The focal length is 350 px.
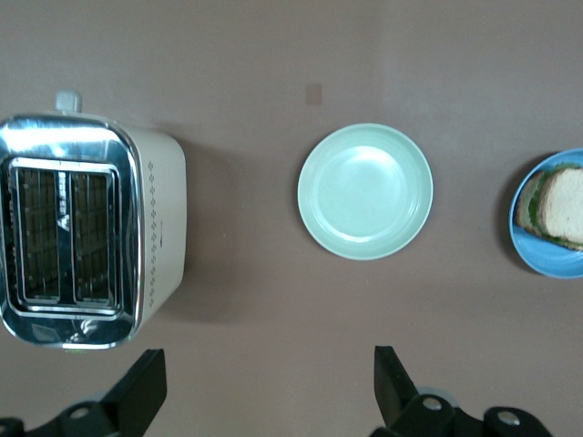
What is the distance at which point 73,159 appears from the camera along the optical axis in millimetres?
344

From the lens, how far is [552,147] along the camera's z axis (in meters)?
0.54

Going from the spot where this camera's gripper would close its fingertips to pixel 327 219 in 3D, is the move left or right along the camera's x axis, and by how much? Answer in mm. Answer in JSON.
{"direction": "right", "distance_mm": 60}

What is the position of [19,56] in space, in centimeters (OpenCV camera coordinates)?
(-39.2, -23.6, 50.0)

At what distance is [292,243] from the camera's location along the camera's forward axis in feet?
1.81

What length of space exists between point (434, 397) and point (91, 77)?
1.917ft

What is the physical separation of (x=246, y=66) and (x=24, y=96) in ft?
1.07

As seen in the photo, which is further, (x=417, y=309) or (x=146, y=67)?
(x=417, y=309)

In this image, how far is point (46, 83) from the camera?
1.661 ft

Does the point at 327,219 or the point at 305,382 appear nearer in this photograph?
the point at 327,219

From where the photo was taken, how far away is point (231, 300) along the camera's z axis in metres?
0.56

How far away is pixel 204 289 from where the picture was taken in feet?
1.84

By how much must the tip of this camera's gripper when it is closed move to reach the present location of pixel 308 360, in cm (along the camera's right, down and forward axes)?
(3.3, 16.8, 42.0)

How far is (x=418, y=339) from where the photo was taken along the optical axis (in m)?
0.58

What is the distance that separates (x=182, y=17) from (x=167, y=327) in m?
0.47

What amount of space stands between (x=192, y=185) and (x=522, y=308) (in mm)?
566

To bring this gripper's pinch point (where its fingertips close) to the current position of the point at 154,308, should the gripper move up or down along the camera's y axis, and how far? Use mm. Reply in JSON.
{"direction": "down", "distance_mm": 42}

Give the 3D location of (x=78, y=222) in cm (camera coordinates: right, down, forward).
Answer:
(-22.6, 0.0, 36.7)

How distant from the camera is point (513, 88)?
0.52 meters

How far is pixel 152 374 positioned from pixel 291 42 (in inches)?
19.19

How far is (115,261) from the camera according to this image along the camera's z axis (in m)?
0.37

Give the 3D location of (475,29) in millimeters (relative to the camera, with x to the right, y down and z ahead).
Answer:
(261, -279, 505)

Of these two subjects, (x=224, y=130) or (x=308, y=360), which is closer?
(x=224, y=130)

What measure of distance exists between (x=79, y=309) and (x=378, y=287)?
1.349 feet

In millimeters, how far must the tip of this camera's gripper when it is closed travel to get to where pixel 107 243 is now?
316
